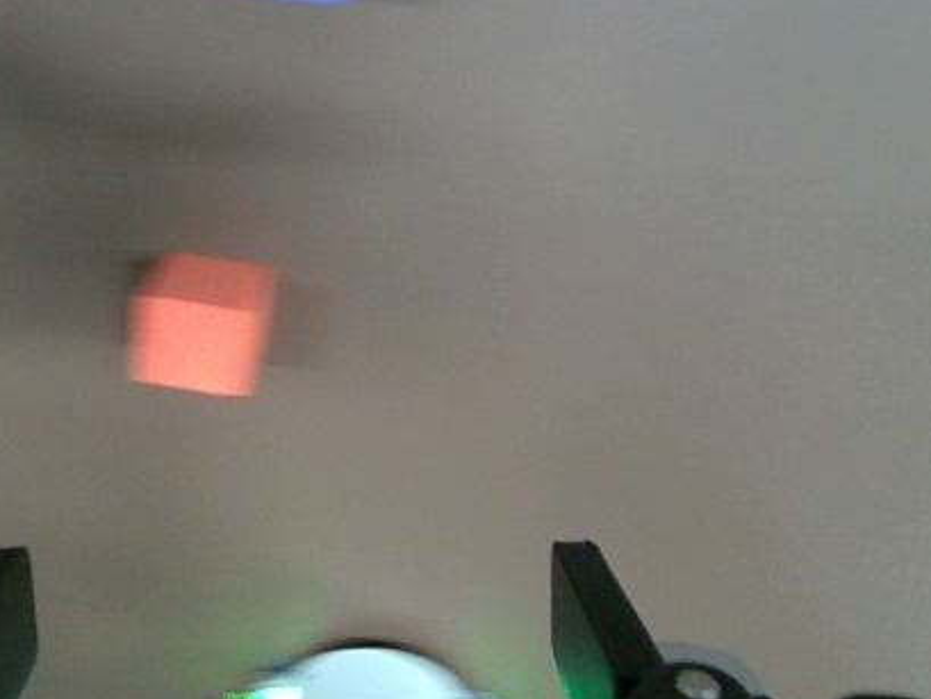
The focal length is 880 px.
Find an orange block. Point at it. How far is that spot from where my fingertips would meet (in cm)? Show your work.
Where the fingertips would meet: at (293, 559), depth ≈ 16.4 cm
Orange block: at (201, 308), depth ≈ 51.4 cm
Ahead = object depth - fingertip depth = 51.4 - 16.4 = 35.0 cm
Right of the fingertips ≈ -7.7 cm
Down from the fingertips ≈ -1.9 cm
Total distance = sqrt(ahead^2 + right^2 + down^2) = sqrt(35.0^2 + (-7.7)^2 + (-1.9)^2) = 35.9 cm
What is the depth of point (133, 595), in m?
0.70
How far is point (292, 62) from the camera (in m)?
0.50
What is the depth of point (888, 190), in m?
0.50
